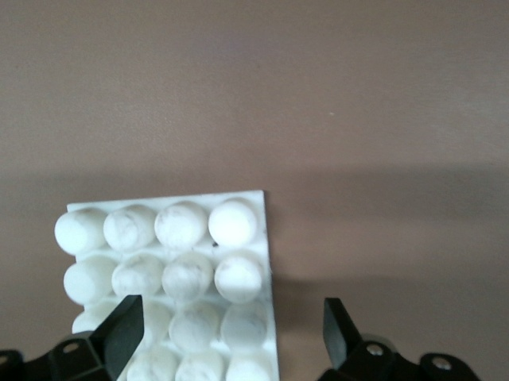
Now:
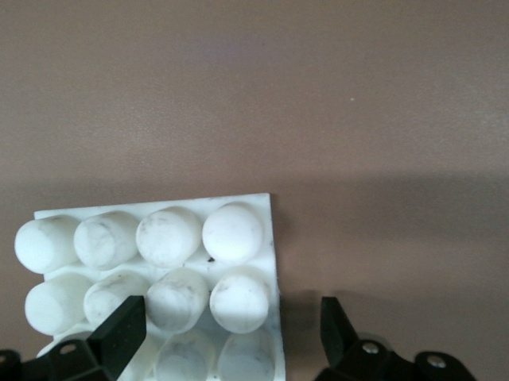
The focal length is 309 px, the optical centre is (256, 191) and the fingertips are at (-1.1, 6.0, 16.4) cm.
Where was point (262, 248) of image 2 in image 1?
[256, 236]
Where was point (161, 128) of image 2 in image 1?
[171, 128]
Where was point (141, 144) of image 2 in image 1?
[155, 147]
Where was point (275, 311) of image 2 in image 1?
[267, 286]
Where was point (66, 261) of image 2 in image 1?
[97, 245]
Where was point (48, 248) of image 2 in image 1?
[83, 234]
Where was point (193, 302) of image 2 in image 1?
[201, 278]
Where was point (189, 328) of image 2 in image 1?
[198, 298]
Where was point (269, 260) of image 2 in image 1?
[262, 245]
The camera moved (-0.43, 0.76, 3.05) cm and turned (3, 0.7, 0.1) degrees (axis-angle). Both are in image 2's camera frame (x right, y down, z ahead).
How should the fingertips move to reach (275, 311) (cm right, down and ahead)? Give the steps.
Same point in image 1: (267, 286)
Lens distortion: small
Corrected for the turn = (267, 286) rotated by (-3, -0.7, -0.1) degrees = (264, 304)
Disparity in x = 264 - 275 = -11 px
Pixels from centre = 264 - 256 = 8 px
Depth = (focal length × move right - pixels from centre × move ahead) / disparity = (309 × (-0.43) - 8 × 3.05) / (-11) = (-132.87 - 24.4) / (-11) = -157.27 / (-11) = 14.3 cm
Right of the camera = (x - centre x) × depth / focal length = (275 - 256) × 14.3 / 309 = 0.9 cm
Down from the camera = (y - centre y) × depth / focal length = (311 - 191) × 14.3 / 309 = 5.6 cm
Offset = (right, down, depth) - fingertips = (0.9, 5.6, 14.3) - (-1.1, 6.0, 16.4) = (2.0, -0.4, -2.1) cm
Would the fingertips close on that exact spot? yes
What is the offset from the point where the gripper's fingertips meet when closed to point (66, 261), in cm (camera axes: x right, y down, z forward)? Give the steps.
Same point in image 1: (97, 245)
Lens distortion: small
Corrected for the turn = (97, 245) rotated by (-3, -0.7, -0.1) degrees = (91, 263)
Disparity in x = 91 - 66 = 25 px
Pixels from centre = 91 - 256 = -165 px
Depth = (focal length × move right - pixels from centre × move ahead) / disparity = (309 × (-0.43) - (-165) × 3.05) / 25 = (-132.87 - (-503.25)) / 25 = 370.38 / 25 = 14.8 cm
Right of the camera = (x - centre x) × depth / focal length = (66 - 256) × 14.8 / 309 = -9.1 cm
Down from the camera = (y - centre y) × depth / focal length = (261 - 191) × 14.8 / 309 = 3.4 cm
Offset = (right, down, depth) - fingertips = (-9.1, 3.4, 14.8) - (-1.1, 6.0, 16.4) = (-8.0, -2.6, -1.6) cm
Would the fingertips close on that exact spot? no
